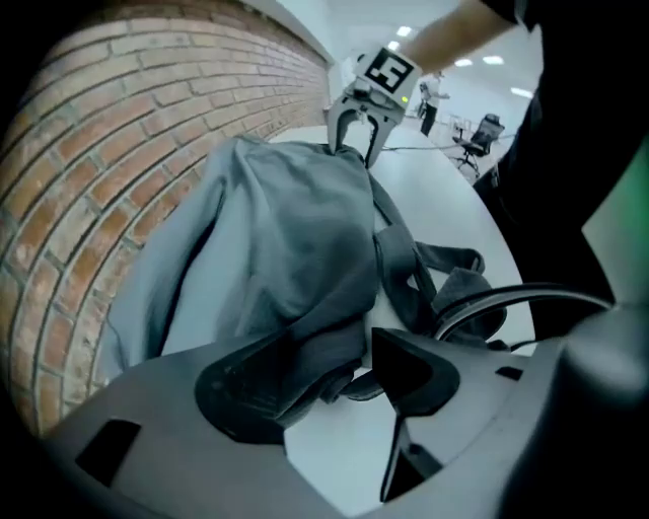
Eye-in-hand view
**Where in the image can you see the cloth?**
[293, 254]

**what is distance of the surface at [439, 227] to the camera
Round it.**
17cm

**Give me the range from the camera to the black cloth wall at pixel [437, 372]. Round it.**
Not visible

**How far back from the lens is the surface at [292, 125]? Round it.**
79cm

